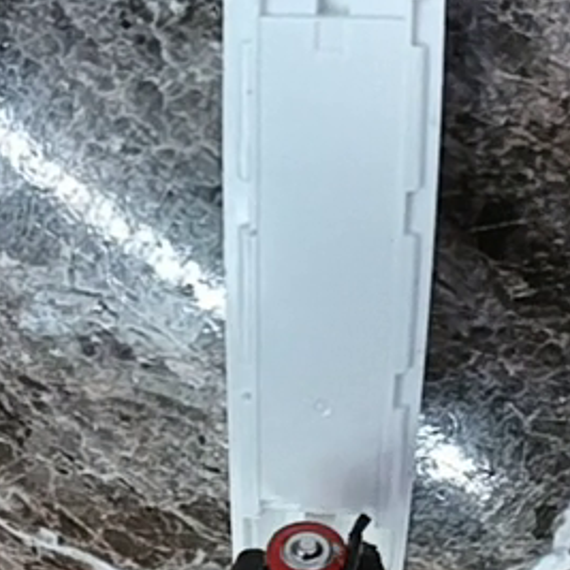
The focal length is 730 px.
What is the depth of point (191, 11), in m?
0.117
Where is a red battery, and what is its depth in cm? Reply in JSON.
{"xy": [306, 556], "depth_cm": 8.6}
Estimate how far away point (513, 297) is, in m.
0.121
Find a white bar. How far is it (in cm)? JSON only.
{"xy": [334, 7], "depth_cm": 9.3}
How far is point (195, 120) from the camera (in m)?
0.121
